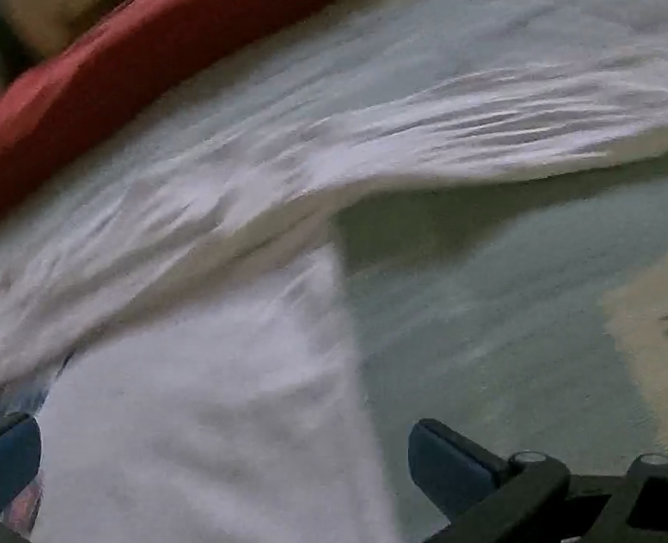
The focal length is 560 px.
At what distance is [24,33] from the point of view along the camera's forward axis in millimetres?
1538

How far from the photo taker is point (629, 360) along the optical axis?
0.18 meters

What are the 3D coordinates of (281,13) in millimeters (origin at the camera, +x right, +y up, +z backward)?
(-53, 311, -640)

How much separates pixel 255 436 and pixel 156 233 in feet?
0.64

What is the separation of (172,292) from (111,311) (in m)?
0.04

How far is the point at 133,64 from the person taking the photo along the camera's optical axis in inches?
25.03

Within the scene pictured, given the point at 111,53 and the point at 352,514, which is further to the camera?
the point at 111,53

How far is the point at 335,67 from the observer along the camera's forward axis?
18.74 inches

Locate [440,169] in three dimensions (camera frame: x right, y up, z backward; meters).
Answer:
(0.057, 0.053, -0.295)

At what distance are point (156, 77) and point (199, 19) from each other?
0.294 feet

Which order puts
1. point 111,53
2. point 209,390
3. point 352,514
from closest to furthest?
1. point 352,514
2. point 209,390
3. point 111,53

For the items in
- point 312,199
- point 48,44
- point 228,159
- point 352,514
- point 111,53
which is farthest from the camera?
point 48,44

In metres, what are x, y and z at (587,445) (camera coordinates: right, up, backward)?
(0.083, -0.053, -0.164)

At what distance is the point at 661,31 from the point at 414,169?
19.9 centimetres

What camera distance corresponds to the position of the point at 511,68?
343 millimetres

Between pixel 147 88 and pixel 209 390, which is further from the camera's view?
pixel 147 88

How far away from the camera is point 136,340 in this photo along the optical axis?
0.971 ft

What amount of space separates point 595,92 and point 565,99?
0.02m

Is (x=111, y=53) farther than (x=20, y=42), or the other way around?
(x=20, y=42)

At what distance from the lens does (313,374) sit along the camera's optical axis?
22.8 cm

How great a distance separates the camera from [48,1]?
4.871 ft

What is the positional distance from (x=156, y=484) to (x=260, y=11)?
577 millimetres

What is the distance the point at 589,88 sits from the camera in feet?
0.96
